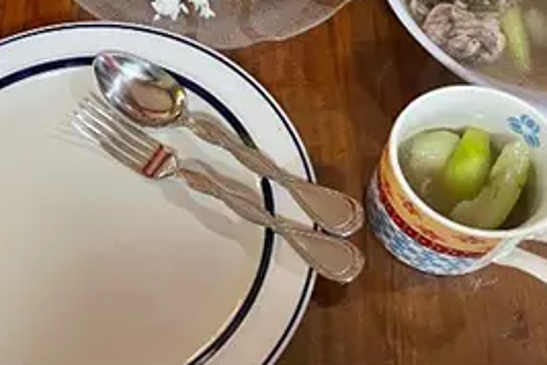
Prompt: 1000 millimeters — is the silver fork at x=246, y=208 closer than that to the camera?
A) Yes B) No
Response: A) Yes

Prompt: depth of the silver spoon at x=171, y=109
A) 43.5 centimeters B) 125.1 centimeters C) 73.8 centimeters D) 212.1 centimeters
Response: C) 73.8 centimeters

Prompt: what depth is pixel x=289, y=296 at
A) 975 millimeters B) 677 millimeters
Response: B) 677 millimeters

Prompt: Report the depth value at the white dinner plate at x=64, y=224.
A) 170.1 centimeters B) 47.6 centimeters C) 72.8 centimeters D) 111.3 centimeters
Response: C) 72.8 centimeters

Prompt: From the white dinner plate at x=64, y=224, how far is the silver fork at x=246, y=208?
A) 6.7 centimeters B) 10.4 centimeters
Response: B) 10.4 centimeters

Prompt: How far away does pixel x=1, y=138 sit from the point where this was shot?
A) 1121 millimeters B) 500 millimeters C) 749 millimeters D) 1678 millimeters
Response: C) 749 millimeters

